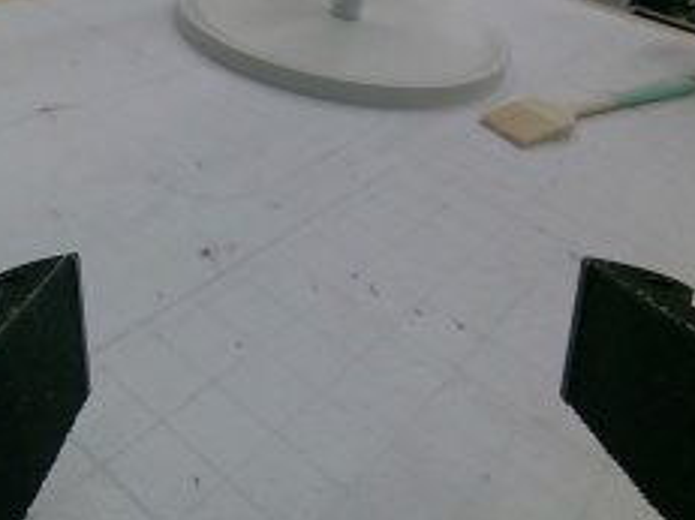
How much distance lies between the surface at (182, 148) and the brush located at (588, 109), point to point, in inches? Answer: 9.5 inches.
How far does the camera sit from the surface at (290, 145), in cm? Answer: 29.3 centimetres.
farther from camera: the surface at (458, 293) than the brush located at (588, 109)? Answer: No.
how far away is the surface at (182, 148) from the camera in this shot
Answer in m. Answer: 0.272 metres.
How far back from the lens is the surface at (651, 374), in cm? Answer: 9.0 centimetres.
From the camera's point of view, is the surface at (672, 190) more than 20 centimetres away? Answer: Yes.
